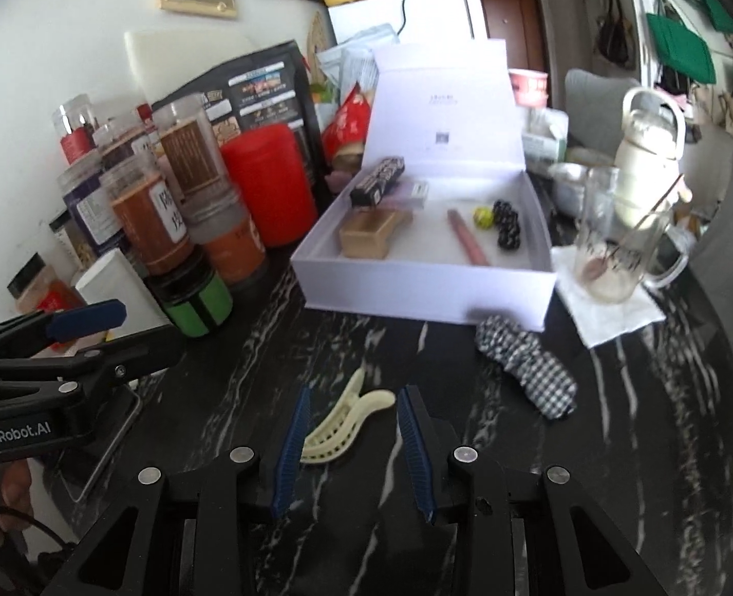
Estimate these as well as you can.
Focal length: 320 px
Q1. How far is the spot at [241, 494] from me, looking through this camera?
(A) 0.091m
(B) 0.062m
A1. B

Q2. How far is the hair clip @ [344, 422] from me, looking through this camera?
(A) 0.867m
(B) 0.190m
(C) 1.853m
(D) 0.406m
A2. B

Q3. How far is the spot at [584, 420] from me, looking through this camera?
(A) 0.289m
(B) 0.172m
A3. B

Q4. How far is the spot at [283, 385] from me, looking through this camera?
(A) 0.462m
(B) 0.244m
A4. B

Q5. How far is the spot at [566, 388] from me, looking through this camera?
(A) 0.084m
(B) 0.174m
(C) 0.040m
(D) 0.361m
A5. B

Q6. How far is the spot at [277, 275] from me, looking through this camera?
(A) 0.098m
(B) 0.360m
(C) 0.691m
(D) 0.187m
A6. B

